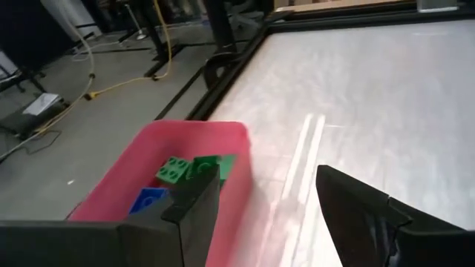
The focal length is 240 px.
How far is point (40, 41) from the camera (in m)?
3.141
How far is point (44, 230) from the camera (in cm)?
3.6
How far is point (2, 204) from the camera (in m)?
1.676
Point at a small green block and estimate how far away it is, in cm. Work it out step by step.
Pixel: (174, 170)
Opposite edges: (166, 181), (181, 159)
Apparent span = sqrt((181 - 166)^2 + (181 - 159)^2) = 27 px
Real span: about 3.0 cm
Distance = focal length * real span / apparent span = 240 * 3.0 / 27 = 26.7 cm
